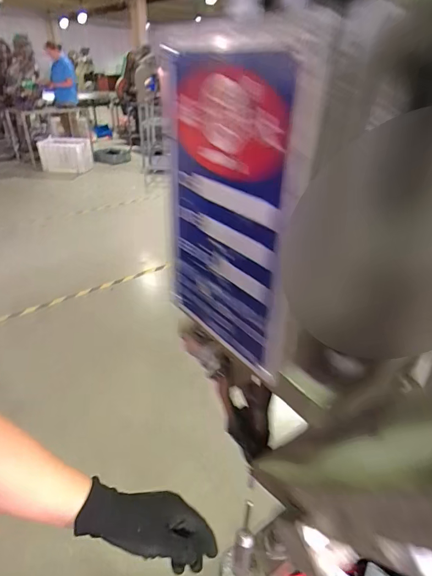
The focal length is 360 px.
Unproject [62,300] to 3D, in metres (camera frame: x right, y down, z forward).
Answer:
(-1.043, 0.088, 2.423)

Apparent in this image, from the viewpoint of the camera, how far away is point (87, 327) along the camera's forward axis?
2659 mm

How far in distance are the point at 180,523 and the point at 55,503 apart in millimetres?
139

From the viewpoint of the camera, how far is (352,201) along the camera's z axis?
10.0cm

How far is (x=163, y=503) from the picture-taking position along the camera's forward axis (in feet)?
1.346

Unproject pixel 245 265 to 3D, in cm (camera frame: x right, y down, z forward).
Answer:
(1.1, -0.8, 12.7)

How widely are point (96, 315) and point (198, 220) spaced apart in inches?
104.90

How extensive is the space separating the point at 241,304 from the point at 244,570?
331 millimetres

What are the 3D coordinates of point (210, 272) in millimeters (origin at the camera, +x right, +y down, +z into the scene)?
(-2, -6, 145)

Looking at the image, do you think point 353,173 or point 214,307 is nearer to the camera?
point 353,173

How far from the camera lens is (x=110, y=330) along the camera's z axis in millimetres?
2706

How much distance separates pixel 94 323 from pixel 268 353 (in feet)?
8.876

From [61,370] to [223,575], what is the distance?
8.694 ft

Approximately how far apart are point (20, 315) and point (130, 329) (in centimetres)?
75.4

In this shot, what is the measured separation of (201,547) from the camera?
0.422 metres

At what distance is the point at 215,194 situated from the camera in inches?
5.00

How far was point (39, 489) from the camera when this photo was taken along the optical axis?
0.357 metres

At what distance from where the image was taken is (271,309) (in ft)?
0.403

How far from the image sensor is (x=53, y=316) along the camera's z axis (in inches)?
101.70

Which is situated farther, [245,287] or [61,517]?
[61,517]

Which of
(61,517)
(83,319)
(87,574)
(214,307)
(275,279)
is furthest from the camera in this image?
(83,319)

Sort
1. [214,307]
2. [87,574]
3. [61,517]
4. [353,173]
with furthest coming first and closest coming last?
[87,574] > [61,517] > [214,307] > [353,173]

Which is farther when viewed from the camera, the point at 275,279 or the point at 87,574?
the point at 87,574
